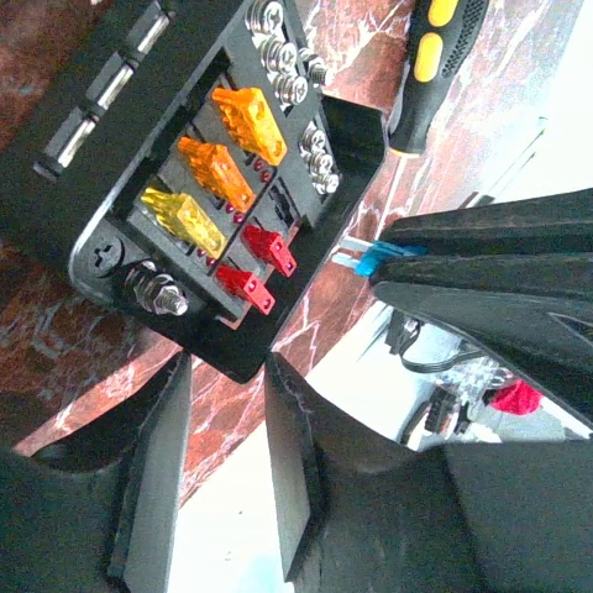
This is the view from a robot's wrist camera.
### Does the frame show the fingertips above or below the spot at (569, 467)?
above

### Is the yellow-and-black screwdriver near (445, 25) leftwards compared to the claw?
no

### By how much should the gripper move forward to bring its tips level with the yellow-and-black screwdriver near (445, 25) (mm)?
121 mm

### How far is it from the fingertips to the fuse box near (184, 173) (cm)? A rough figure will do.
7 cm

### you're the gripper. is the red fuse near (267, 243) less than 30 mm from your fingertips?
no

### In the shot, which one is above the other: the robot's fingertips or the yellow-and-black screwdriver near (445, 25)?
the yellow-and-black screwdriver near (445, 25)

